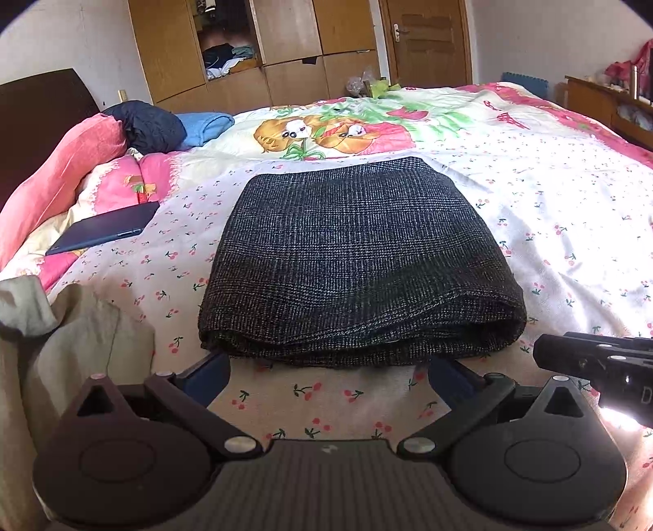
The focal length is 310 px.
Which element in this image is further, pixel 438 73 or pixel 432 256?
pixel 438 73

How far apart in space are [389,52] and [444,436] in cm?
292.7

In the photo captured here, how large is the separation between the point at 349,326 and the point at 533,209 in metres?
0.278

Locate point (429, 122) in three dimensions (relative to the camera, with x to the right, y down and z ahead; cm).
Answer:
(21.0, -34.3, 54.9)

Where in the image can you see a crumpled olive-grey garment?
(69, 339)

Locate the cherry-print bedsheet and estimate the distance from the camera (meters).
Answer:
(551, 212), 0.270 meters

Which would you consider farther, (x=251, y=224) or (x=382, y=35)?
(x=382, y=35)

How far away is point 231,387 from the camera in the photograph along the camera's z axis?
0.186 meters

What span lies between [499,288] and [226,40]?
2.708 meters

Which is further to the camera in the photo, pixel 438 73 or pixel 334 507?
pixel 438 73

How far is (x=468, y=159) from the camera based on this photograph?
0.406m

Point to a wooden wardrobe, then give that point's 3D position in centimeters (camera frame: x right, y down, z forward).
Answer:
(261, 49), at (-41.6, -145.5, 142.0)

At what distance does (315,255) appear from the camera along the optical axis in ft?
0.733

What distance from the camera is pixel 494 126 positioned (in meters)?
0.521

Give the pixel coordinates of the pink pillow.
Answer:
[61, 179]

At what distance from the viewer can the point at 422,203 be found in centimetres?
24.1

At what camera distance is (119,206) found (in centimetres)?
53.4

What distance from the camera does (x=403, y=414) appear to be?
0.159m

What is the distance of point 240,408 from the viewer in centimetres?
17.6

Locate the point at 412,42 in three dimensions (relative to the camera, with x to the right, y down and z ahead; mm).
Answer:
(748, -2177, 1995)

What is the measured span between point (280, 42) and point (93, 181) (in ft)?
5.569
